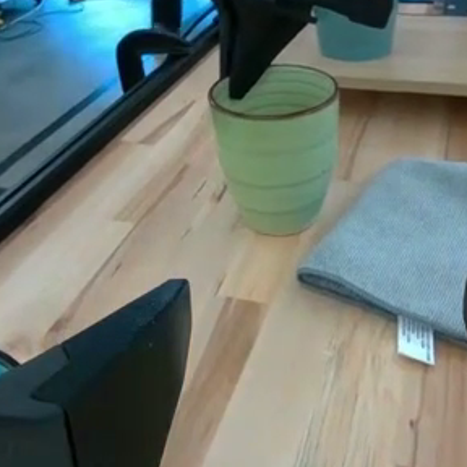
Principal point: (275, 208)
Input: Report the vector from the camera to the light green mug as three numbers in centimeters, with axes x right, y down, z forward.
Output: (-0.1, -3.5, 32.6)
